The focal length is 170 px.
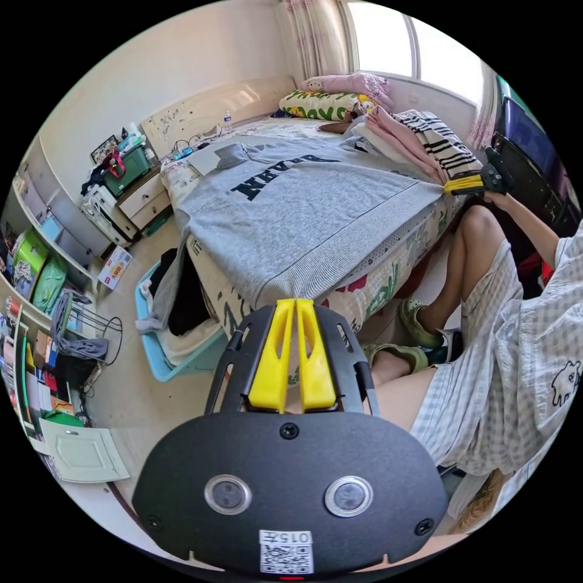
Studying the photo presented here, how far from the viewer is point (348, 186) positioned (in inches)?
13.94

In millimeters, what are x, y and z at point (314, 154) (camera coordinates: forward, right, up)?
(497, 75, 525)

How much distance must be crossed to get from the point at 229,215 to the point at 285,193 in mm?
150

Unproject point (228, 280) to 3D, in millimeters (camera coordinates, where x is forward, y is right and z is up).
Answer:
(301, -121, 30)

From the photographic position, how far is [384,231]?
286mm

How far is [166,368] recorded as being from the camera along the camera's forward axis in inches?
20.56

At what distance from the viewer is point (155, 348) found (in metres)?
0.54

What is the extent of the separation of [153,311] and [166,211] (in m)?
1.42

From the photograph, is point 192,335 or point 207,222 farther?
point 192,335

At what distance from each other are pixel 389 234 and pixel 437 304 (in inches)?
17.37

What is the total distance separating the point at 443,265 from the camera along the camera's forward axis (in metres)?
0.72

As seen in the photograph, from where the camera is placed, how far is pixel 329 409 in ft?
0.20

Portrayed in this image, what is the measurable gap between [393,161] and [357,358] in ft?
2.27

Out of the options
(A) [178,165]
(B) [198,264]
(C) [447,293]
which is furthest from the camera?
(A) [178,165]

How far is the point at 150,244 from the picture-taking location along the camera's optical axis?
1.31 meters

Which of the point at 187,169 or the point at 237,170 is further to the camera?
the point at 187,169

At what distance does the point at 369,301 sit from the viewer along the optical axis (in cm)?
32.8

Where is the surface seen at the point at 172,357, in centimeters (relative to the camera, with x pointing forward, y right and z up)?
(52.3, -45.8, -22.9)

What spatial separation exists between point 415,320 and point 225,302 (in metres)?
0.69

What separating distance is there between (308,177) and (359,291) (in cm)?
34.4

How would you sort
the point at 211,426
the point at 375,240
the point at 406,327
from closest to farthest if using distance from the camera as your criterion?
1. the point at 211,426
2. the point at 375,240
3. the point at 406,327

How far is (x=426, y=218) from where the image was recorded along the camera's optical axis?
14.33 inches
